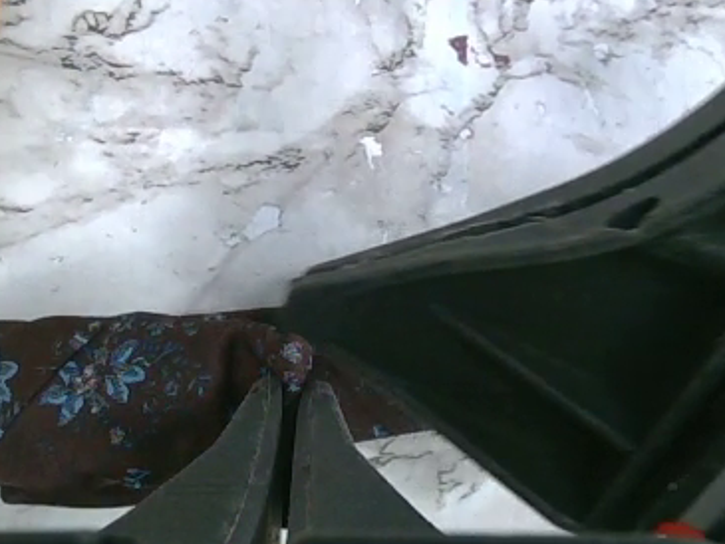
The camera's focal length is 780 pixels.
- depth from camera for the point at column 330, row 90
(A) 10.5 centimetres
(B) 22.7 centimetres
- (B)
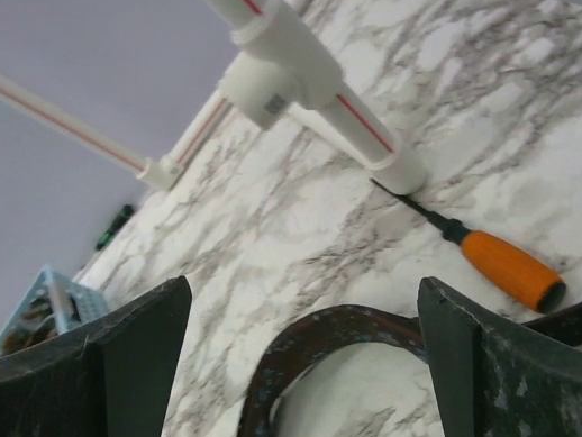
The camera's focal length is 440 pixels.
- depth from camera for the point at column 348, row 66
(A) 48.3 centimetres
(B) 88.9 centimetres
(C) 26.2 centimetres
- (A)
